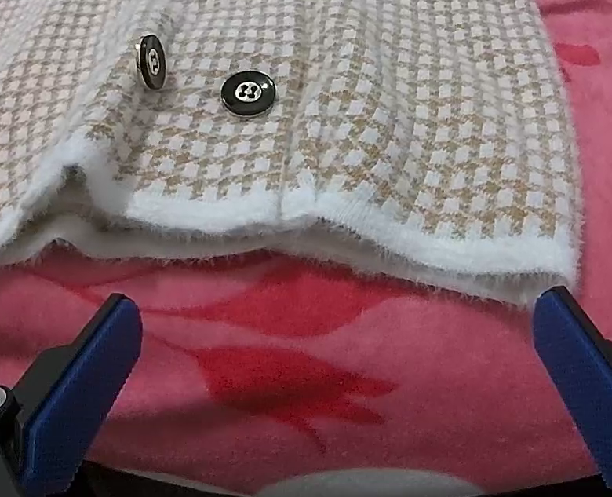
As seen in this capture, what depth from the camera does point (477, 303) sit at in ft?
0.636

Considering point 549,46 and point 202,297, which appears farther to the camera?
point 549,46

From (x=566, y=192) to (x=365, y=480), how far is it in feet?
0.538

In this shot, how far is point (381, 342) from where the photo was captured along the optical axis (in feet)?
0.645

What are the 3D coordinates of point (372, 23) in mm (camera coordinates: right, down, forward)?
(38, -131, 261)

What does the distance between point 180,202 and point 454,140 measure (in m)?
0.129

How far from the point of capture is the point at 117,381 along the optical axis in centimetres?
9.5

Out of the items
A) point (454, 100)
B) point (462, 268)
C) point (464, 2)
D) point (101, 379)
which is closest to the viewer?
point (101, 379)

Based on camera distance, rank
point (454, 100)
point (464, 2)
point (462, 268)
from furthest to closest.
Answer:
point (464, 2), point (454, 100), point (462, 268)

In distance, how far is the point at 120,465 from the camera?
0.759 ft

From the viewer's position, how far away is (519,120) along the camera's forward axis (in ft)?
0.737

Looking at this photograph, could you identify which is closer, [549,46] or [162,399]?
[162,399]

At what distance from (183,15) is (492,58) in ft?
0.639

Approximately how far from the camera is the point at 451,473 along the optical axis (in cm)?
20.9

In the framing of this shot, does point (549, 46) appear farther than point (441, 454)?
Yes

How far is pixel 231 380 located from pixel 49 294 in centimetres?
9.5

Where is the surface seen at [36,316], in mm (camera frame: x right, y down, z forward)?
(-128, 37, 206)

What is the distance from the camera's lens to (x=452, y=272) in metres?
0.190

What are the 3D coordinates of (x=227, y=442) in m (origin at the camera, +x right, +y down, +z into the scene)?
(-0.036, 0.091, 0.212)

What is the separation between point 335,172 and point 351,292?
0.165 ft

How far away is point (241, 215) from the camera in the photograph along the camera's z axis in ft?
0.651

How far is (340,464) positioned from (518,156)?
16.5 cm

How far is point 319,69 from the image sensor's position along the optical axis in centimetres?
24.4
